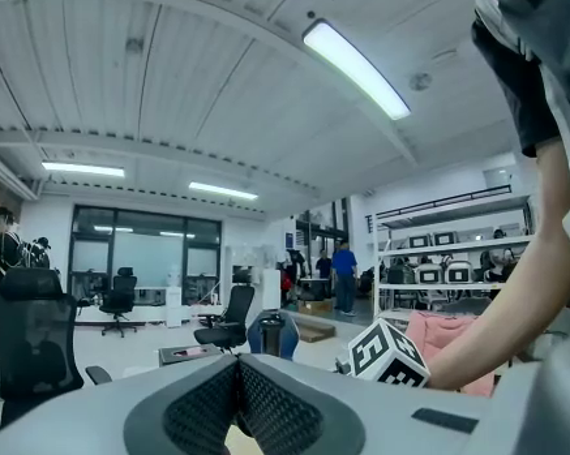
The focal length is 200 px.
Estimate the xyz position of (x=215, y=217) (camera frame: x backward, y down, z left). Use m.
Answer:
(-4.785, -0.292, 1.727)

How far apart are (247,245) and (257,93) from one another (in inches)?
141.19

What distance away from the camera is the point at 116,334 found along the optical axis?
235.9 cm

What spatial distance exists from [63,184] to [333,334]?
6.40 m

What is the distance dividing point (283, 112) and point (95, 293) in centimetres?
473.7

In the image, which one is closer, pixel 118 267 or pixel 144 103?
pixel 144 103

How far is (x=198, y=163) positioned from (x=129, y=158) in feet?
3.86

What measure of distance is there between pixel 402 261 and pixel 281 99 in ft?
8.27

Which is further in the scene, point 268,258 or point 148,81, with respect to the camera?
point 268,258

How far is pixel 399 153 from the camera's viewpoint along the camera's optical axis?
3.01 metres

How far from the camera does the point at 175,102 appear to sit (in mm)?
1762

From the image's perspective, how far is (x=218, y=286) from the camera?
4.60m

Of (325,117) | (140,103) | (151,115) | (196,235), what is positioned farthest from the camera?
(196,235)

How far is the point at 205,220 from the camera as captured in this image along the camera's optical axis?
15.613 ft

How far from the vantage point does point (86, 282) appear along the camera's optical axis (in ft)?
8.83

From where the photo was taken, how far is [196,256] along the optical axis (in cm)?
440.8

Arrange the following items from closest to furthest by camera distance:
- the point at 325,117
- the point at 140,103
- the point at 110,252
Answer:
the point at 140,103 < the point at 325,117 < the point at 110,252

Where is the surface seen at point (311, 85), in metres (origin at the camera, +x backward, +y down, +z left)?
(-1.844, -1.425, -0.315)

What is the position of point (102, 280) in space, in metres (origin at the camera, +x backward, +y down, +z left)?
(-2.915, 1.048, 3.793)

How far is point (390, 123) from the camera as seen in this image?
90.03 inches

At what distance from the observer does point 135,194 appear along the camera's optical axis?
3.55 m

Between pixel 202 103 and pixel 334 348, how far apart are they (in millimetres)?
3952

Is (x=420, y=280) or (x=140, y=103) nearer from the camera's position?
(x=140, y=103)
